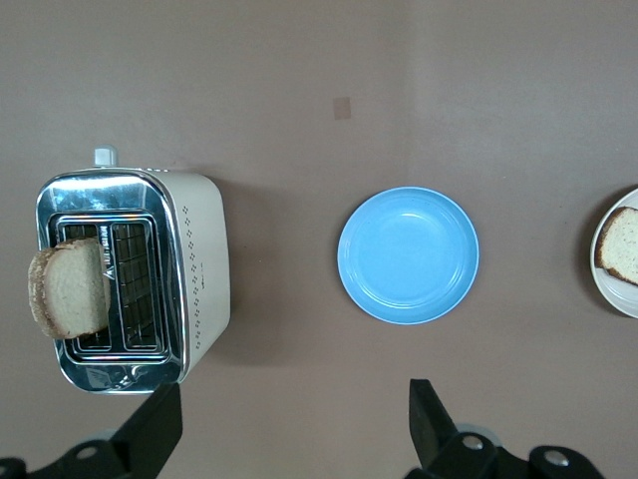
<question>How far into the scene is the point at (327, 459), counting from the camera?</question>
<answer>24.6 inches.</answer>
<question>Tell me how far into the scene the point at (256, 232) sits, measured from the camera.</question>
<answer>22.5 inches.</answer>
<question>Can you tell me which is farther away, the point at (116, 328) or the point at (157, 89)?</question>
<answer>The point at (157, 89).</answer>
